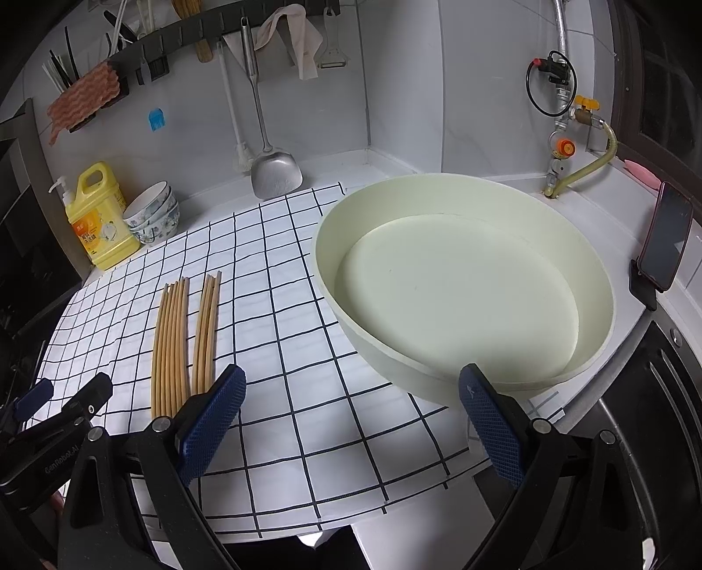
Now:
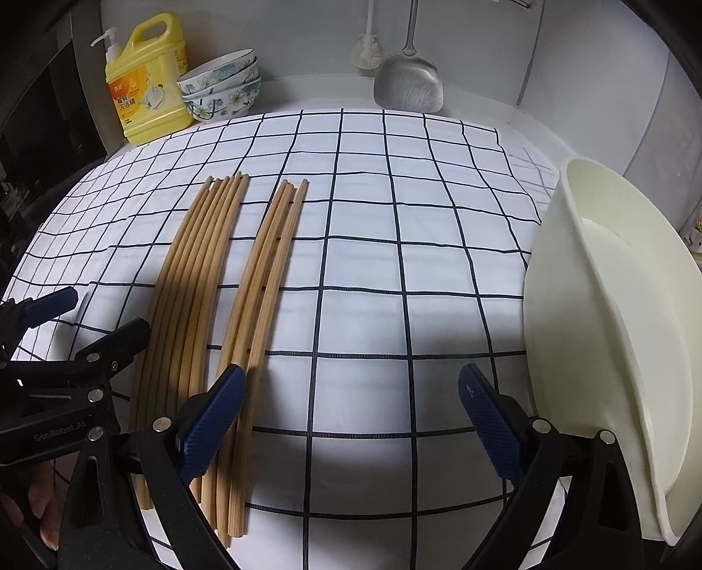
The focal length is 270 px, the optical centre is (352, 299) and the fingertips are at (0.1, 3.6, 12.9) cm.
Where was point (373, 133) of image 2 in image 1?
[255, 224]
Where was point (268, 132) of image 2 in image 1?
[193, 244]
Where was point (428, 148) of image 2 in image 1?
[290, 221]
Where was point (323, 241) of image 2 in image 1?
[232, 302]
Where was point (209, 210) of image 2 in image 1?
[171, 303]
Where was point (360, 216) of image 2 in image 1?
[250, 282]
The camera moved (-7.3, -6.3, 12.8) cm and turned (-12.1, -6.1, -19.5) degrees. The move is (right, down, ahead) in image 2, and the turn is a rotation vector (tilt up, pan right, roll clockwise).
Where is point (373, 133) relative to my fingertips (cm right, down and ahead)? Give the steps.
Match in image 1: (255, 224)
Lens distortion: too large to triangulate
Estimated depth ≈ 24.3 cm
Right of the camera ≈ 2.2 cm
Down from the camera ≈ -17.4 cm
Offset = (right, down, depth) − fingertips = (2.2, -17.4, 24.3) − (0.1, 3.6, 12.9) = (2.1, -21.0, 11.4) cm
Is that point where the fingertips would close? no
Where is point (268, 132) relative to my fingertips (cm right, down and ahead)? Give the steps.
Match in image 1: (193, 244)
Lens distortion: too large to triangulate
Estimated depth ≈ 24.4 cm
Right of the camera ≈ -9.2 cm
Down from the camera ≈ -18.3 cm
Offset = (right, down, depth) − fingertips = (-9.2, -18.3, 24.4) − (0.1, 3.6, 12.9) = (-9.3, -21.9, 11.5) cm
Is that point where the fingertips would close? no
